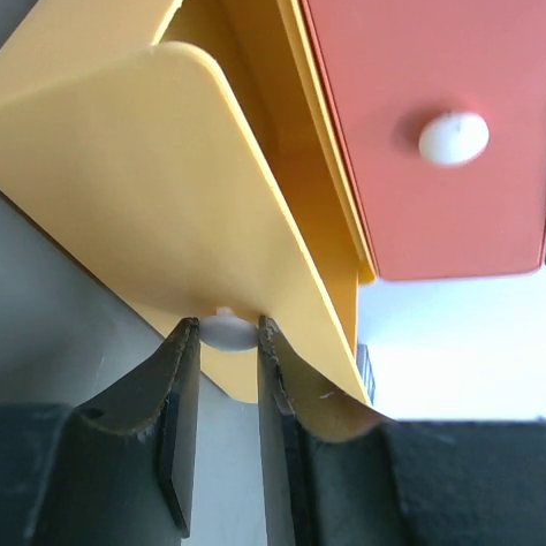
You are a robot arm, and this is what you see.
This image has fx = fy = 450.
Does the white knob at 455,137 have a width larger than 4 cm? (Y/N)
N

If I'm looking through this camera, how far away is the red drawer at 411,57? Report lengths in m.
0.135 m

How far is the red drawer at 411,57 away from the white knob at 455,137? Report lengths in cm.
3.1 cm

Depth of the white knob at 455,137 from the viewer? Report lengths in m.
0.147 m

